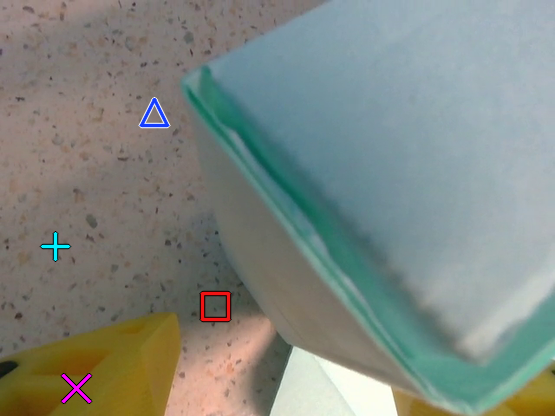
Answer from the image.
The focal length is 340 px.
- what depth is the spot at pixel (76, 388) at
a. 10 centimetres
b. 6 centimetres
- b
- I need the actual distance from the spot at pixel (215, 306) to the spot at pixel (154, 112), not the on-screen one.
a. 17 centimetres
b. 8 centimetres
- b
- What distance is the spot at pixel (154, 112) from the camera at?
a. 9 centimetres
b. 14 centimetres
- b
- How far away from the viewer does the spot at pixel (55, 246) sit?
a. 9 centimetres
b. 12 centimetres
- b
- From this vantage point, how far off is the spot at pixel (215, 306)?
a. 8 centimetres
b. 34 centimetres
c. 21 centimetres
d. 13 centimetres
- d
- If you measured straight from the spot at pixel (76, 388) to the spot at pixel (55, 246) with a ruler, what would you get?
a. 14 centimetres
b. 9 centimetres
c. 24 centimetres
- b
